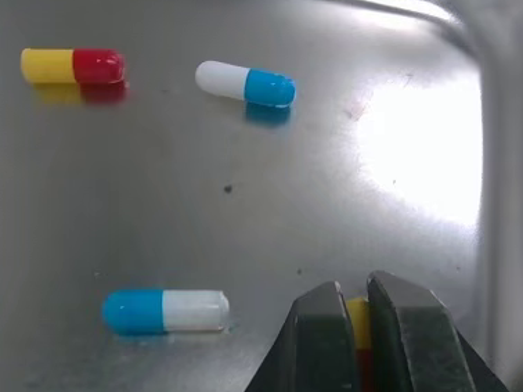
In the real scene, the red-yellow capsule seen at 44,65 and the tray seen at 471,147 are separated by 0.098 m, point to point.
